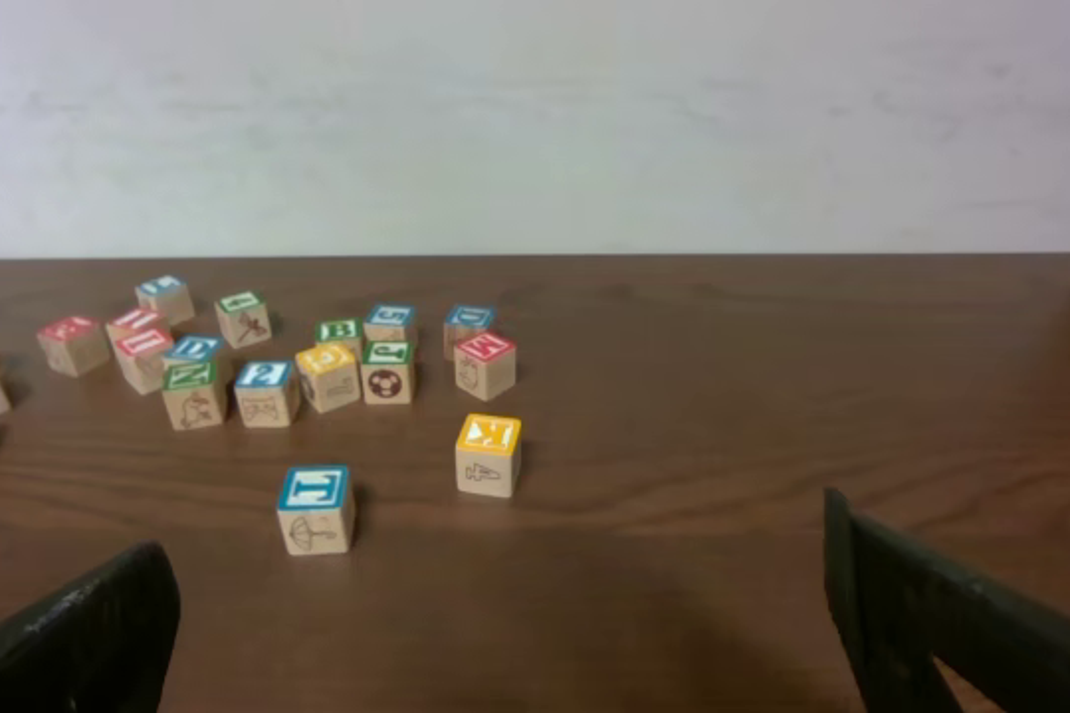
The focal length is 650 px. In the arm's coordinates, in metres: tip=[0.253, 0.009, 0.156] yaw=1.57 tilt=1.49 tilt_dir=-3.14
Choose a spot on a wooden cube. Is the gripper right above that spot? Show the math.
Wooden cube: pixel (316, 498)
Where the gripper would land: below the picture
Offset right in the picture ≈ -0.081 m
Offset up in the picture ≈ 0.163 m
Picture right, in the arm's axes = (cos(yaw), sin(yaw)) = (cos(1.57), sin(1.57)) = (0.001, 1.000)
Picture up, in the arm's axes = (-sin(yaw), cos(yaw)) = (-1.000, 0.001)
Move = offset right · picture right + offset up · picture up = -0.081 · (0.001, 1.000) + 0.163 · (-1.000, 0.001) = (-0.163, -0.081) m
Target = tip + move = (0.253, 0.009) + (-0.163, -0.081) = (0.090, -0.072) m
Length of the move = √((-0.163)² + (-0.081)²) = 0.182 m
Lined up (within 0.02 m)? 0.182 ≥ 0.02, so no
